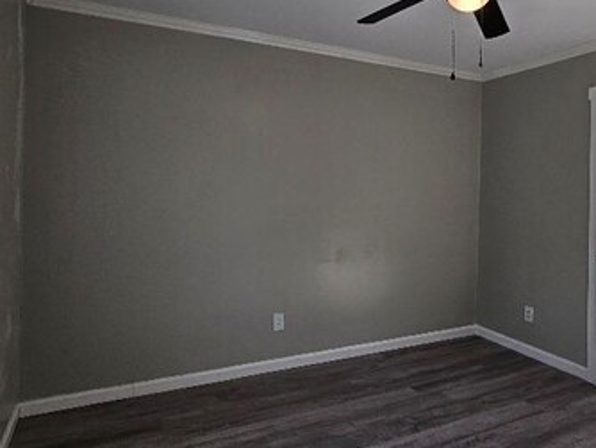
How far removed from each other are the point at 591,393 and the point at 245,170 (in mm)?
2922

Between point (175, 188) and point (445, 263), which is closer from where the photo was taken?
point (175, 188)

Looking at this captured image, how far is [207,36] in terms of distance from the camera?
3505 mm

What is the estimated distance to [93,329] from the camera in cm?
342

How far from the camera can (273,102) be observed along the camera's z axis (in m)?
3.69

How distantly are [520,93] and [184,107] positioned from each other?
2.74m

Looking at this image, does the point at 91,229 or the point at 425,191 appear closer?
the point at 91,229

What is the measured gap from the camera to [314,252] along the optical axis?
3903 mm

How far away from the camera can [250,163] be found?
3678 mm

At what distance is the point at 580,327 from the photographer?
134 inches

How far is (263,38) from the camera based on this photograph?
11.8 feet

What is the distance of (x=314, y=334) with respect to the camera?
3928 millimetres

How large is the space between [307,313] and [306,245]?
530 mm

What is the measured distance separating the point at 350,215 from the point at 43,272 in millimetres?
2093

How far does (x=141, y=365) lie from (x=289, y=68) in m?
2.32

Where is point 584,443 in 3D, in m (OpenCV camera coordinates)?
(1.60, 1.23, 2.55)

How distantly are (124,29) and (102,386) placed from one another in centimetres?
230

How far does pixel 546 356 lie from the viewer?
3692 millimetres

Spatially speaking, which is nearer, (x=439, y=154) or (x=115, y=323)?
(x=115, y=323)

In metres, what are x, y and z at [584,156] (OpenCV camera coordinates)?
(2.17, -0.51, 3.33)

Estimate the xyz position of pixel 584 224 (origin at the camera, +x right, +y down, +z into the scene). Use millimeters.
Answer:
(2171, 3, 3355)
